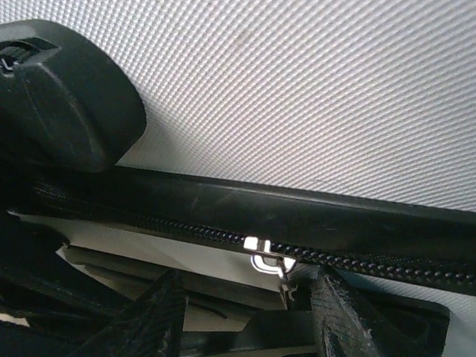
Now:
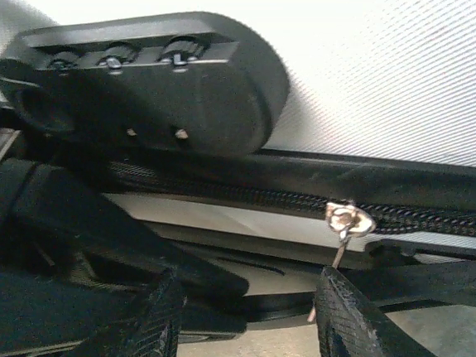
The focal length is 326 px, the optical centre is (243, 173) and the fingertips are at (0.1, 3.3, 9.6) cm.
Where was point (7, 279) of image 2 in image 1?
out of view
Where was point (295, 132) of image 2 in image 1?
[167, 151]
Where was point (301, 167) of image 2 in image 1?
[181, 191]
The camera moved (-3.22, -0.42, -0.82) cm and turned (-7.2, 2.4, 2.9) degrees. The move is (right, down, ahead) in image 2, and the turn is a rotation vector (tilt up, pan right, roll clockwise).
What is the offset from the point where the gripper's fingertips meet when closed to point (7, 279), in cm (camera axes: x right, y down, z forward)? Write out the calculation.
Same point in image 1: out of view, so can't triangulate
Depth ≈ 8.0 cm
Right of the camera = (x - centre x) * depth / focal length = (7 - 243) * 8.0 / 326 = -5.8 cm
Down from the camera = (y - centre y) * depth / focal length = (279 - 173) * 8.0 / 326 = 2.6 cm
Offset = (right, down, depth) - fingertips = (-5.8, 2.6, 8.0) - (0.1, 3.3, 9.6) = (-5.9, -0.7, -1.6) cm
Would the fingertips close on that exact spot? no
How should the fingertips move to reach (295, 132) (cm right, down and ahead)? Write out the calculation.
Same point in image 1: (167, 151)
Lens distortion: small
Corrected for the turn = (167, 151) rotated by (7.2, -2.4, -2.9) degrees = (149, 113)
Disparity in x = 149 - 295 = -146 px
Pixels from centre = 149 - 243 = -94 px
Depth = (focal length * move right - pixels from centre * move ahead) / disparity = (326 * (-3.22) - (-94) * (-0.82)) / (-146) = (-1049.72 - 77.08) / (-146) = -1126.8 / (-146) = 7.7 cm
Right of the camera = (x - centre x) * depth / focal length = (295 - 243) * 7.7 / 326 = 1.2 cm
Down from the camera = (y - centre y) * depth / focal length = (132 - 173) * 7.7 / 326 = -1.0 cm
Offset = (right, down, depth) - fingertips = (1.2, -1.0, 7.7) - (0.1, 3.3, 9.6) = (1.1, -4.3, -1.9) cm
Would the fingertips close on that exact spot? no
